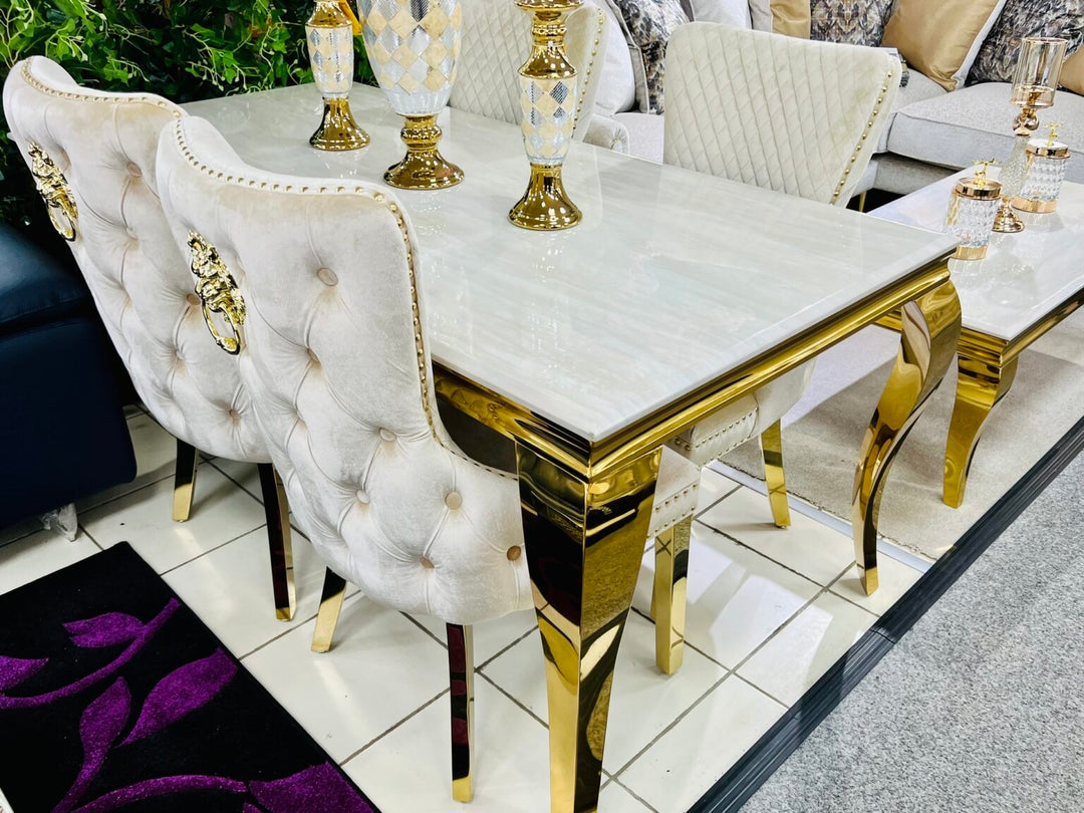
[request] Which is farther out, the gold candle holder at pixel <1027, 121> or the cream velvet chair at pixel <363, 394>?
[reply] It's the gold candle holder.
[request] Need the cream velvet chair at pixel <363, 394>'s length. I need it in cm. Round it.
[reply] Looks like 97cm.
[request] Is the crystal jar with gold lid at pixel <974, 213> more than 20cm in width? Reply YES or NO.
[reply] NO
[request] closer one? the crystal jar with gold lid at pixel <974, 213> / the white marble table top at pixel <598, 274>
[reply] Closer: the white marble table top
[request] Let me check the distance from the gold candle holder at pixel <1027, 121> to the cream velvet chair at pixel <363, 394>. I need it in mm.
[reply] Close to 1947mm.
